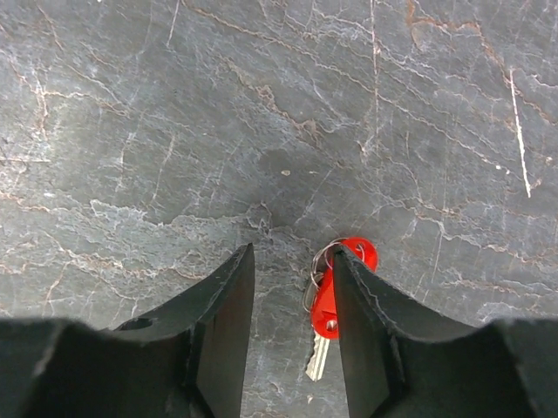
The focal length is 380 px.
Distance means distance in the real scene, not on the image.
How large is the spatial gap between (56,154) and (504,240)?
0.701 feet

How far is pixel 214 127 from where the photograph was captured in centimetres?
15.3

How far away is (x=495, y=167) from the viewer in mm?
189

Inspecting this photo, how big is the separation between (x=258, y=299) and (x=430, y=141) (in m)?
0.11

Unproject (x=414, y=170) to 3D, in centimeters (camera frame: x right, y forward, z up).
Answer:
(6.5, 17.8, 1.9)

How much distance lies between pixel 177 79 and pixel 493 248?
0.579 ft

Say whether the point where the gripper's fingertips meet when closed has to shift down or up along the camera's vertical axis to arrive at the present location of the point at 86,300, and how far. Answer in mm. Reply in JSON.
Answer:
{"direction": "down", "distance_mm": 19}

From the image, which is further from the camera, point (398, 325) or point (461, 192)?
point (461, 192)

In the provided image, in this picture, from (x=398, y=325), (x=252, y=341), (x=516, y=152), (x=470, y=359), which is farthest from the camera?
(x=516, y=152)

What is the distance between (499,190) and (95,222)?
0.19 meters

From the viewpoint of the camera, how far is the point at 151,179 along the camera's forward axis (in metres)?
0.15

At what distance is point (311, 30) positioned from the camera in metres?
0.16

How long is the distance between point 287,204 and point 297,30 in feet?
0.24

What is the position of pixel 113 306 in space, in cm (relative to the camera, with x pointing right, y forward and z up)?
(-6.5, 15.2, -3.9)

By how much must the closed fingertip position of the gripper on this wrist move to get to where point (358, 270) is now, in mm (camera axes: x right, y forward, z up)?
(18, -37, -1)

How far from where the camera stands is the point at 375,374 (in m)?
0.07

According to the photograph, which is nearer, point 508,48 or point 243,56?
point 243,56

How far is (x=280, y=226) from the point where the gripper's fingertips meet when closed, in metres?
0.02

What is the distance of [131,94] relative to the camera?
0.474 feet

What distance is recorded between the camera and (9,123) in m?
0.14

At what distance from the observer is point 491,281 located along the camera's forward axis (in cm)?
19.7

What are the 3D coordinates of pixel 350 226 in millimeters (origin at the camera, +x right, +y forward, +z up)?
(33, 173, -8)

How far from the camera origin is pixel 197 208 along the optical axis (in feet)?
0.51

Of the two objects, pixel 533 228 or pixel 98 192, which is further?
pixel 533 228

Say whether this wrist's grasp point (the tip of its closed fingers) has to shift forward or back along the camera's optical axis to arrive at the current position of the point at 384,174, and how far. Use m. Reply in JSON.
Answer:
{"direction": "forward", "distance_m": 0.025}

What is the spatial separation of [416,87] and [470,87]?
0.101ft

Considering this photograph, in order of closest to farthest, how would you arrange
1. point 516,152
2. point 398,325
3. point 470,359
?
point 470,359 < point 398,325 < point 516,152
